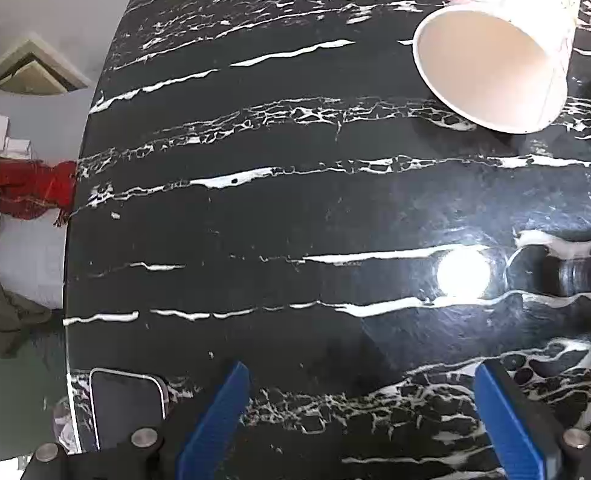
Query: What depth would a depth sensor at the camera report for point (228, 262), in inches? Roughly is fine.
Result: 9 inches
Query: What depth would a depth sensor at the camera report for the phone at (127, 410), in inches? Roughly is fine.
Result: 9 inches
Query: What depth would a depth sensor at the camera report for point (226, 313), in inches? Roughly is fine.
Result: 9 inches
Query: What depth would a depth sensor at the camera report for point (166, 296), in inches? Roughly is fine.
Result: 9 inches
